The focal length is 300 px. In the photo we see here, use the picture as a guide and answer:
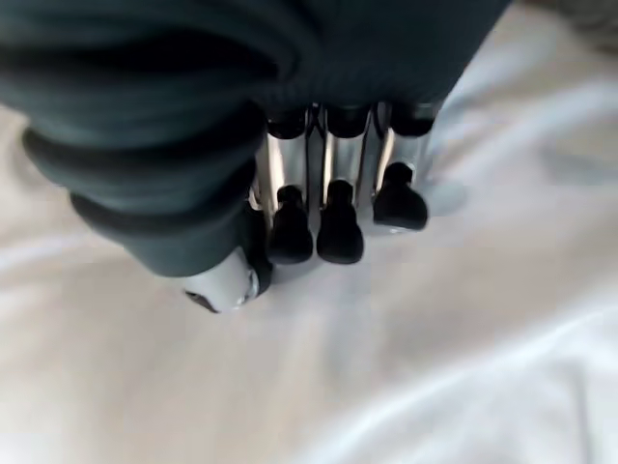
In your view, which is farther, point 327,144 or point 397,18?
point 327,144

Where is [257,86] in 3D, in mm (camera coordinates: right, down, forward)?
(-7, -28, 54)

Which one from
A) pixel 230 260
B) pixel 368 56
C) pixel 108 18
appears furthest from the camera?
pixel 230 260

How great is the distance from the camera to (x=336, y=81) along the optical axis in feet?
0.223

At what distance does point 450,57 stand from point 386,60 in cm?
1.5

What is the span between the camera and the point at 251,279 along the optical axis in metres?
0.102

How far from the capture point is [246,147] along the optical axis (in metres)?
0.059

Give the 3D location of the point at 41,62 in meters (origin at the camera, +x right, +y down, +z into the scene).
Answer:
(-0.033, -0.024, 0.040)

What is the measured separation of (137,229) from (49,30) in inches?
1.35

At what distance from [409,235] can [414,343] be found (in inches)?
1.53

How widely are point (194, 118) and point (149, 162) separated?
0.036 feet

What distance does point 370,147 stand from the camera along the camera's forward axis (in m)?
0.110

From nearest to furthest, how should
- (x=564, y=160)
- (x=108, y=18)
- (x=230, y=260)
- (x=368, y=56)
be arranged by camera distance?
(x=108, y=18) → (x=368, y=56) → (x=230, y=260) → (x=564, y=160)

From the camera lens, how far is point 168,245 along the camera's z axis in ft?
0.223

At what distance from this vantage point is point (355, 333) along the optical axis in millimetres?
108

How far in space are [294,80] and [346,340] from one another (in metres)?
0.083

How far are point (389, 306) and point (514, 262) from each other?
0.045 meters

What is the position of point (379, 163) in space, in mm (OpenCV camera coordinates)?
(29, -29, 105)

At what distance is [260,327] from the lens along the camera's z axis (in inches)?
4.48

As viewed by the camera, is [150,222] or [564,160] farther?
[564,160]

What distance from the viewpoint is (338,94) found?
74 mm

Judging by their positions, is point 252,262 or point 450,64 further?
point 252,262

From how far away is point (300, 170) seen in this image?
10.4 cm
